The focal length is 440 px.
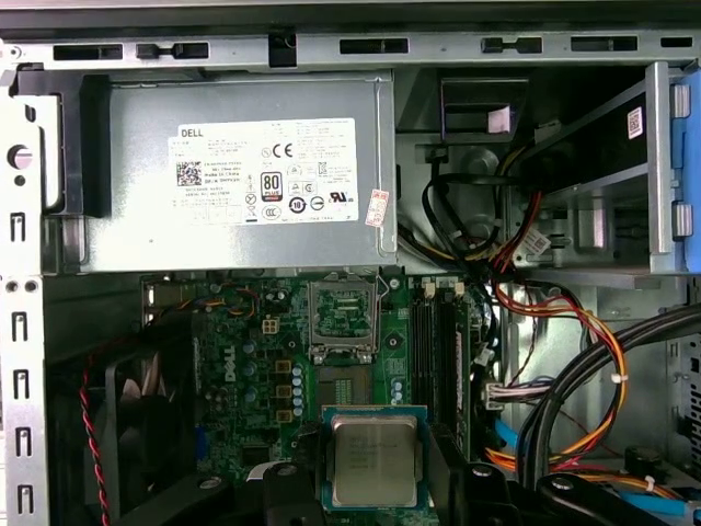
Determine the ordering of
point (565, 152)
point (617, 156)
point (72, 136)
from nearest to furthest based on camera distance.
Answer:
point (72, 136) → point (617, 156) → point (565, 152)

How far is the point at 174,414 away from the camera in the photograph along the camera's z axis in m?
0.26

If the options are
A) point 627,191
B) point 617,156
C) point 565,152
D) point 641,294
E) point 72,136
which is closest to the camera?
point 72,136

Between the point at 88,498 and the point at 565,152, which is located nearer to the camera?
the point at 88,498

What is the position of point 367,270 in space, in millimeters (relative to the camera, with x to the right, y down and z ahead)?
(14, 0, 318)

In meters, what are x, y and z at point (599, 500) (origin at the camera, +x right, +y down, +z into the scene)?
(0.057, 0.052, 0.097)

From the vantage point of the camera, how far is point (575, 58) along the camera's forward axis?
0.561 feet

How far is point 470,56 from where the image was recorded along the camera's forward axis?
6.69 inches

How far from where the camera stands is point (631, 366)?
1.128ft

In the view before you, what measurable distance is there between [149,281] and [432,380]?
8.27 inches

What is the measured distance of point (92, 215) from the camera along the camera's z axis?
0.567 ft

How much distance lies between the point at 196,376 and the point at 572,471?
265 millimetres

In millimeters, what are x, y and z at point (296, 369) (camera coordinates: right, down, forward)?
(-38, 72, 314)

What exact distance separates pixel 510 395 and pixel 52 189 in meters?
0.28

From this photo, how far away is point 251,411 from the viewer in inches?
12.66

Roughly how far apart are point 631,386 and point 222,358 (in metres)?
0.32

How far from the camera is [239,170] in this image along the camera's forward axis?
0.18m

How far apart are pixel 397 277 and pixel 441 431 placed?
0.19 meters

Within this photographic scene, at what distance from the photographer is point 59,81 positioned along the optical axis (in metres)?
0.17

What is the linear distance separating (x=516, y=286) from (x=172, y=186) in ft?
0.79

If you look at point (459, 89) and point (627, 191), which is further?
point (627, 191)

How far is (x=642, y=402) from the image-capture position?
344 millimetres

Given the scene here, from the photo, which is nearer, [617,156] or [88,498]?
[88,498]
